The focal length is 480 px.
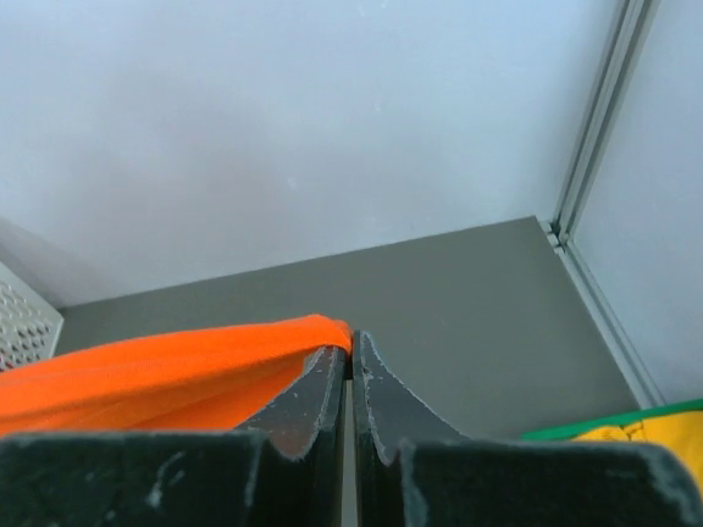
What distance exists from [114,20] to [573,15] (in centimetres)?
49.5

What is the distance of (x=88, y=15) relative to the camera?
47.3 cm

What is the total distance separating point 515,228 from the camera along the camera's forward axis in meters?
0.787

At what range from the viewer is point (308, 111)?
58.9 cm

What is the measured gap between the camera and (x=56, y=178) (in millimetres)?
608

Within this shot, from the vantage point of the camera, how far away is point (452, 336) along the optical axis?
67.8 centimetres

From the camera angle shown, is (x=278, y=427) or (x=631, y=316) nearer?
(x=278, y=427)

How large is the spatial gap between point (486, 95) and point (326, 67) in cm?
20.9

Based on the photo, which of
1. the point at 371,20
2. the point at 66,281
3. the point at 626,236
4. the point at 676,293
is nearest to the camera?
the point at 371,20

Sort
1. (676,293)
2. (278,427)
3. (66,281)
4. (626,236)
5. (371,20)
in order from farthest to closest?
1. (66,281)
2. (626,236)
3. (676,293)
4. (371,20)
5. (278,427)

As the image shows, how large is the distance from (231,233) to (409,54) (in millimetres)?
361

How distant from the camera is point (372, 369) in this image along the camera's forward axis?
0.107 meters

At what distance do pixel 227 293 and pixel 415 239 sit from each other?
319mm

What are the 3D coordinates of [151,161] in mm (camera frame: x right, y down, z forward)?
(-252, -128, 611)

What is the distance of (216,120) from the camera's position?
0.580 m

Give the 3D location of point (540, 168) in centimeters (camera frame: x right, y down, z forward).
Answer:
(28.6, -14.3, 72.0)

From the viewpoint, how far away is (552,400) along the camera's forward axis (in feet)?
1.979

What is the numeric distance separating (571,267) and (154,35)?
0.660 m

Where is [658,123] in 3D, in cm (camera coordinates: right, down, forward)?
(35.6, -16.2, 54.5)

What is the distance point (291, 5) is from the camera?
49.4 cm

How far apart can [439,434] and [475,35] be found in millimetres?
568

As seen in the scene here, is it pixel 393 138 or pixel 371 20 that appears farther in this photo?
pixel 393 138

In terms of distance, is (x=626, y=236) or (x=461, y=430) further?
(x=626, y=236)
